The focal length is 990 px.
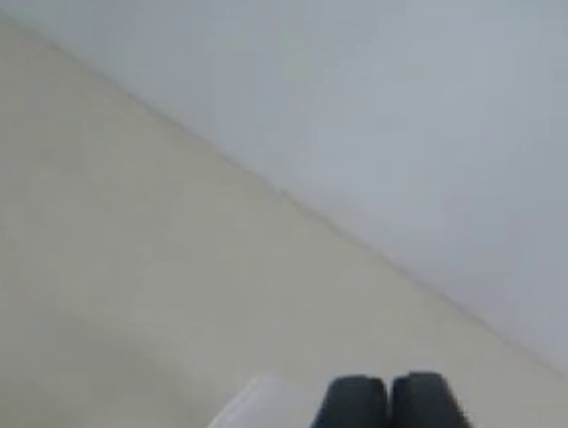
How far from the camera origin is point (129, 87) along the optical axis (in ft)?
2.422

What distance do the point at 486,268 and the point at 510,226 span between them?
0.131 feet

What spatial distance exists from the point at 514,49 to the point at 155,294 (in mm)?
257

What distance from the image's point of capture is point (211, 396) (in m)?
0.556

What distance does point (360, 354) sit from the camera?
0.612m

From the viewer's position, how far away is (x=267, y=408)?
21.85 inches

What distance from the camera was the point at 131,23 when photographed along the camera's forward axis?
2.300 feet

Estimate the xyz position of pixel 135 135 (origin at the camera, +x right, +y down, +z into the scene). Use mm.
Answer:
(-106, -57, 721)

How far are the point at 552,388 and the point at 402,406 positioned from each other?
561 mm

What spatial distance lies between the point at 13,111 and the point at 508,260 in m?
0.355

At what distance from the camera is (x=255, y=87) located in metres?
0.663

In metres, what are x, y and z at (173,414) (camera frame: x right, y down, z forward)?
(-0.058, 0.106, 0.540)

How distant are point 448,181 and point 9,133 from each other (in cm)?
29.8

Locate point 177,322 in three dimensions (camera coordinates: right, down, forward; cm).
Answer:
(-6.2, 6.3, 59.2)

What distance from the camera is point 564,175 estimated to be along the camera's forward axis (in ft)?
1.827

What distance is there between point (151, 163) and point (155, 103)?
0.052 metres

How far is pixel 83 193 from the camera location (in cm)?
65.8

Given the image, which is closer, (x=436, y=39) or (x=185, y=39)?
(x=436, y=39)

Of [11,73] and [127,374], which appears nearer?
[127,374]

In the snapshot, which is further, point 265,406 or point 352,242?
point 352,242

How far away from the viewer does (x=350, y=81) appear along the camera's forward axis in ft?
2.014
